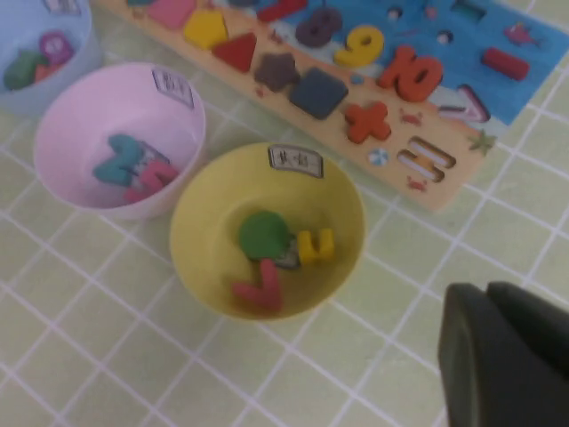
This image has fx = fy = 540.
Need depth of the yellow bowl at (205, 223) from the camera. It's 36.1 cm away.
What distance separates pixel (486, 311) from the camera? The camera is 9.2 cm from pixel (486, 311).
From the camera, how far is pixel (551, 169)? Depth: 36.0 cm.
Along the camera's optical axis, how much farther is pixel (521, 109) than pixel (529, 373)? 31.7 cm, approximately.
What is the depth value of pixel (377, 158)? It's roughly 37.7 cm from the lens.
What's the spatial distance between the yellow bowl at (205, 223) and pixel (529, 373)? That's roughly 31.1 cm.
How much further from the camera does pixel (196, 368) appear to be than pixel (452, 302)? Depth difference is 23.6 cm.
